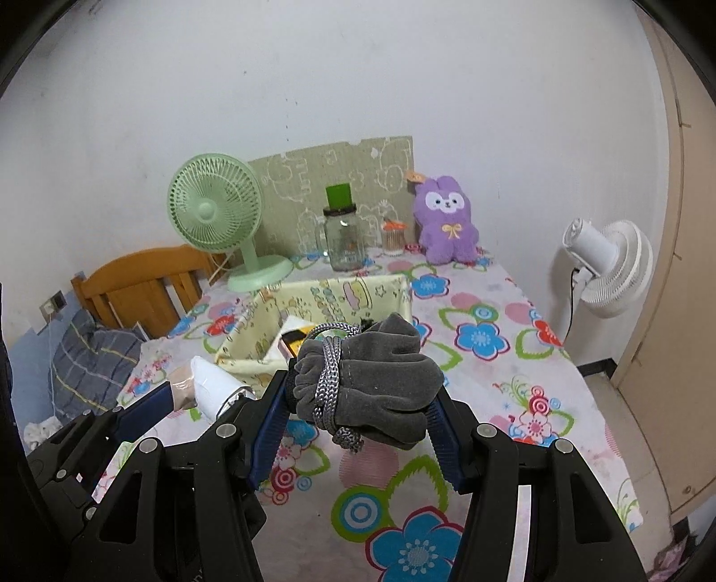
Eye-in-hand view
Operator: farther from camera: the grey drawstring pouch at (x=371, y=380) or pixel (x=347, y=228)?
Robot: Pixel (x=347, y=228) is further away.
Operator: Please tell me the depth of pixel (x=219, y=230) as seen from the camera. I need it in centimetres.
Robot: 48.0 centimetres, roughly.
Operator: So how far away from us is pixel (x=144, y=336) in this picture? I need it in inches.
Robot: Somewhere near 33.1 inches.
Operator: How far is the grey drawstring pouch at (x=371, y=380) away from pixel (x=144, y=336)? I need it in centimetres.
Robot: Around 111.8 centimetres.
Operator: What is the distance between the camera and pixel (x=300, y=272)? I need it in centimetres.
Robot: That's 64.0 centimetres.
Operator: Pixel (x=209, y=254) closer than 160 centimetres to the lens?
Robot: yes
